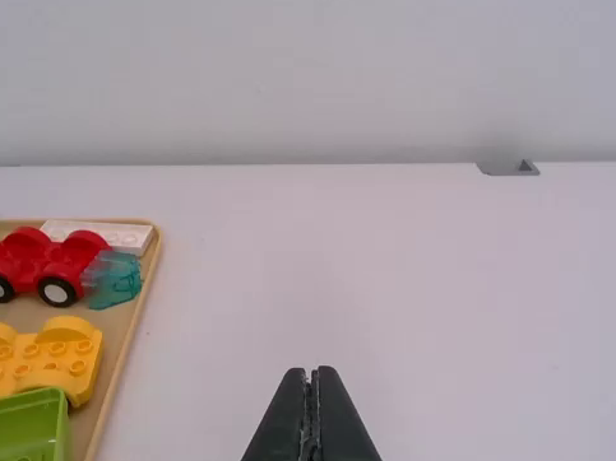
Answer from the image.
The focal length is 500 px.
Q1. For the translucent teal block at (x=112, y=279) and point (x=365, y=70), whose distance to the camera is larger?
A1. point (x=365, y=70)

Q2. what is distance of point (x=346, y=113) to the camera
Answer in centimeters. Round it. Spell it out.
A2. fifty-six centimetres

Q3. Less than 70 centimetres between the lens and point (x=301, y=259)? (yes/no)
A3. yes

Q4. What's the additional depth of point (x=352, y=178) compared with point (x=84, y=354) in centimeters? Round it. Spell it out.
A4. twenty-three centimetres

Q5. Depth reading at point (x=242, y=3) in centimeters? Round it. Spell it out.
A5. forty-nine centimetres

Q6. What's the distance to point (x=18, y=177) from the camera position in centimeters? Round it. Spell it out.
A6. fifty-three centimetres

